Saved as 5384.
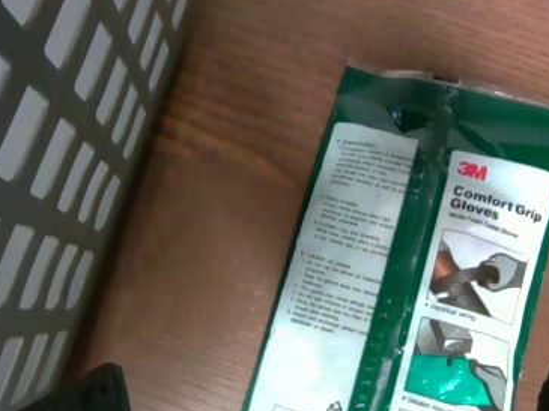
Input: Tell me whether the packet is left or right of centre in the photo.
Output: Right
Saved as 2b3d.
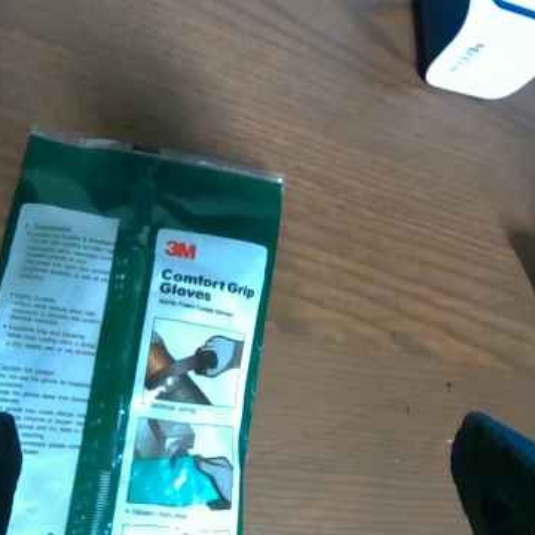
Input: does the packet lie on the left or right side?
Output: Left
